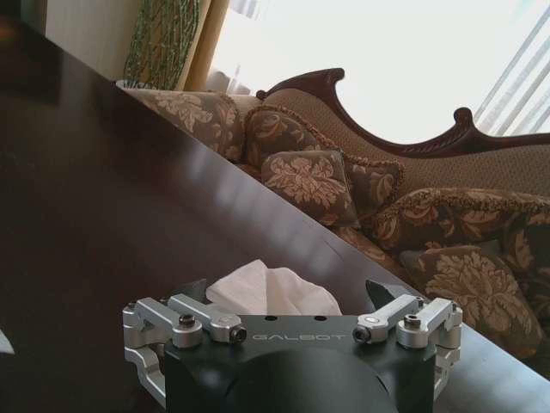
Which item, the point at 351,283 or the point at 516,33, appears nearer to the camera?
the point at 351,283

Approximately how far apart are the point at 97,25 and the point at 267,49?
3.785ft

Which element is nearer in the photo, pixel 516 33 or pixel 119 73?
pixel 516 33

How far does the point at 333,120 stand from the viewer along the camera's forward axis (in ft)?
4.999

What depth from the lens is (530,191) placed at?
1.189m

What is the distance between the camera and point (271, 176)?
124.6cm

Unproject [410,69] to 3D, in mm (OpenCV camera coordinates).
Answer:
(768, -775, 1857)

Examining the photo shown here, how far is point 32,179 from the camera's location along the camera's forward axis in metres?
0.272

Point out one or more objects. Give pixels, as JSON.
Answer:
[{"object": "wad", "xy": [271, 293]}]

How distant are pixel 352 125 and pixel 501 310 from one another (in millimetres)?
918

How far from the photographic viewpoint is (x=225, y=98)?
1.432 metres

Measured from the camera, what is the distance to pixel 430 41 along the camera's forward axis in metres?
1.779

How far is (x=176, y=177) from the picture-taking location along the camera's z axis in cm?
35.7

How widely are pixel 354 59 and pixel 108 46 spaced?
172.3cm

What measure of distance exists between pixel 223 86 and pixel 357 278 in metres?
2.405

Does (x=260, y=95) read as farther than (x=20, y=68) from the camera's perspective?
Yes

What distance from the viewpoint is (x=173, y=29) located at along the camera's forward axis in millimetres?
1756

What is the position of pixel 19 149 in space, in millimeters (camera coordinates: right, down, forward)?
(-224, -53, 296)
